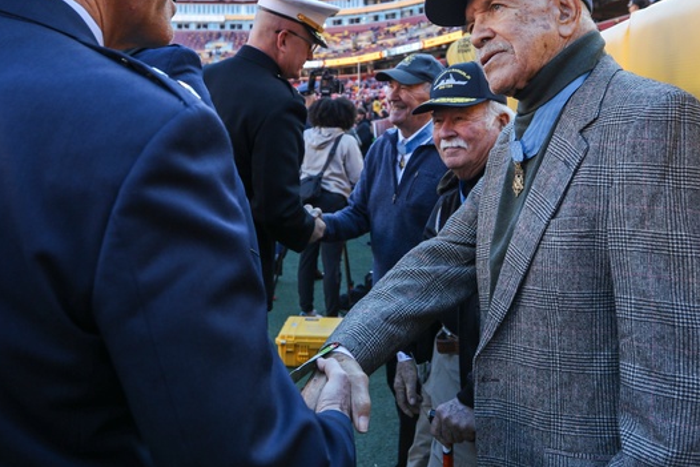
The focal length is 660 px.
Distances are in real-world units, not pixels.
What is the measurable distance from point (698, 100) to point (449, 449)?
1.20 m

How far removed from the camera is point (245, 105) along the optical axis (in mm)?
3118

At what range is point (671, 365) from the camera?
1.22 metres

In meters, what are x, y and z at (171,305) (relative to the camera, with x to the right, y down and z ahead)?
(-0.21, 0.08, 0.79)

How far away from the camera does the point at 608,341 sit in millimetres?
1371

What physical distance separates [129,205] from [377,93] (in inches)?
1496

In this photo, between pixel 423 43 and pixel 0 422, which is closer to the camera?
pixel 0 422

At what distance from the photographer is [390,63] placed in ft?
182

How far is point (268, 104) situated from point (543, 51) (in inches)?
68.1

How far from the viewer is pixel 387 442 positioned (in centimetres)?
397

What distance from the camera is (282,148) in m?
3.14

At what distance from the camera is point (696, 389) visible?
3.93 feet

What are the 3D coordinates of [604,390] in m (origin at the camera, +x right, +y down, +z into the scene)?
(0.51, 0.31, 1.38)

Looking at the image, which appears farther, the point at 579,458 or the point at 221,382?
the point at 579,458

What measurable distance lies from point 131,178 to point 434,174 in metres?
2.63

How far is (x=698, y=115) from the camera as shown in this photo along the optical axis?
1228 mm

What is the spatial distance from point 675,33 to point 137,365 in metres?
1.33

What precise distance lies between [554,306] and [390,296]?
519 millimetres

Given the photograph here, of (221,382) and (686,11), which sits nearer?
(221,382)

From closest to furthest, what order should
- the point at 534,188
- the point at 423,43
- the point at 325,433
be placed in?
1. the point at 325,433
2. the point at 534,188
3. the point at 423,43

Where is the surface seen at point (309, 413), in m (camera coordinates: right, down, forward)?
(-0.06, 0.25, 0.97)

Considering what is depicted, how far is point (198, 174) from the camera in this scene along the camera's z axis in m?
0.82

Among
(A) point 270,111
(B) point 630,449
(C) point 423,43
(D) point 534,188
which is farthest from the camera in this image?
(C) point 423,43
